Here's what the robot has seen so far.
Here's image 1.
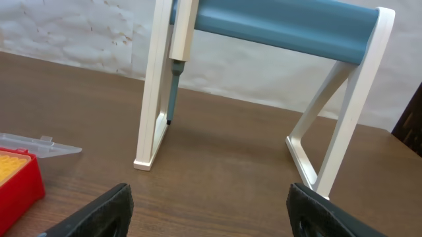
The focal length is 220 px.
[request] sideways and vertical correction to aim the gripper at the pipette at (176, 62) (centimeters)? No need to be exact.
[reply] left by 4, up by 1
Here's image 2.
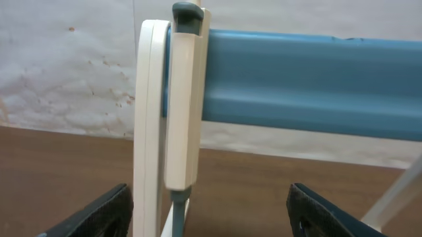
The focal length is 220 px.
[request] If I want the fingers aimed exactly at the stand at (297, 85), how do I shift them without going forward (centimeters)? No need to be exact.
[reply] right by 6, up by 2
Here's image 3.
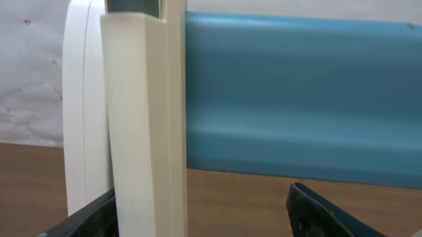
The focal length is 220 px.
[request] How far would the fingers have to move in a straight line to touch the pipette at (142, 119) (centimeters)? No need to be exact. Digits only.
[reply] 5
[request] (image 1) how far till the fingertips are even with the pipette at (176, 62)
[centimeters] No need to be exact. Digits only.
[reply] 19
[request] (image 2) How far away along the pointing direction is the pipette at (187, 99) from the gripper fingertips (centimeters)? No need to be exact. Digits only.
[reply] 6
